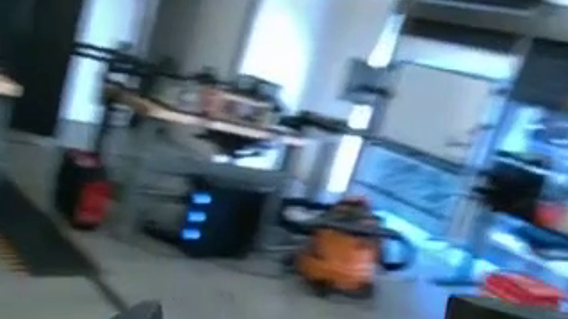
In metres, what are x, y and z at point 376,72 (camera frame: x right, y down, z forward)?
(0.725, -0.678, 4.736)

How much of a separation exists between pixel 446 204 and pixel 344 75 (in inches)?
54.18

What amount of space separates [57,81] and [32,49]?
0.785 ft

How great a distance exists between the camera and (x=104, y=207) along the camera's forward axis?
3335 mm

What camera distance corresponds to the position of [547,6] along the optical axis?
14.380ft

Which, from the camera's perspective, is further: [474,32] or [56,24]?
[474,32]

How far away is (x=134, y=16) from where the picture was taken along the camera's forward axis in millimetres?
4308

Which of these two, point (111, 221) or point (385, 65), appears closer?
point (111, 221)

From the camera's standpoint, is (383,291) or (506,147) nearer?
(383,291)

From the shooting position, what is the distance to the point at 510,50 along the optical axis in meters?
4.453

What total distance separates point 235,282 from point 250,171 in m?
0.662

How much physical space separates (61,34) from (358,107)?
2.352 meters

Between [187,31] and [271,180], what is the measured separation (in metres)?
1.584

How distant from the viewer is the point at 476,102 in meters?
4.294

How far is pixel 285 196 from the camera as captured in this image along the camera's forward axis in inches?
143.68

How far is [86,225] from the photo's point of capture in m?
3.348

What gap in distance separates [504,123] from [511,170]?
0.405 meters

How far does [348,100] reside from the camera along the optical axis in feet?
15.776

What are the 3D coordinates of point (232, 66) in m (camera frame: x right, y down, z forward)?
(-0.414, -0.715, 4.624)

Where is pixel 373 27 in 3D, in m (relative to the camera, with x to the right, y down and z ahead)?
(0.718, -1.064, 4.925)

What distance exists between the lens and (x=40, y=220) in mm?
3444

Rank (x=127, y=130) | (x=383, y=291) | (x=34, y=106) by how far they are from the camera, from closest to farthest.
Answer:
1. (x=127, y=130)
2. (x=34, y=106)
3. (x=383, y=291)

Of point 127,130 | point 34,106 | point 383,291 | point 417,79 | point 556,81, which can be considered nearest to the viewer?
point 127,130
